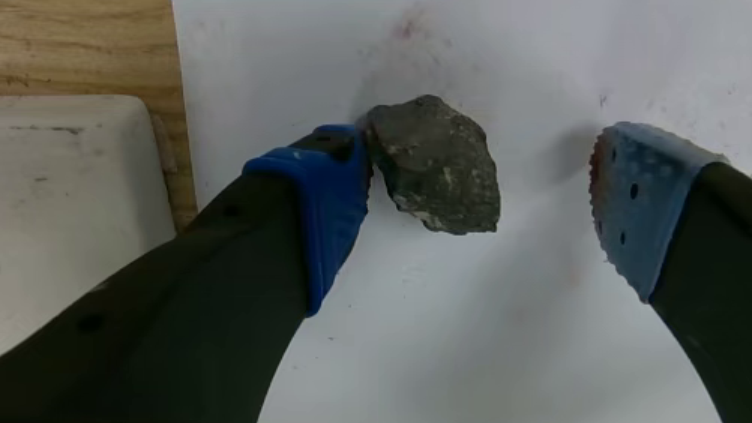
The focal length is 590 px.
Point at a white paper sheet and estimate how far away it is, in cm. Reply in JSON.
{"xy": [478, 366], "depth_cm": 14.3}
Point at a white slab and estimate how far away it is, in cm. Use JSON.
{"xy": [57, 201], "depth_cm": 10.6}
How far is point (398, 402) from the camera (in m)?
0.146
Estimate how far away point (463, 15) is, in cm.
10.9
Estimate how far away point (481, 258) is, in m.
0.130
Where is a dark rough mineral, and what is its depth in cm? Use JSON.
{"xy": [428, 149], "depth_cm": 10.6}
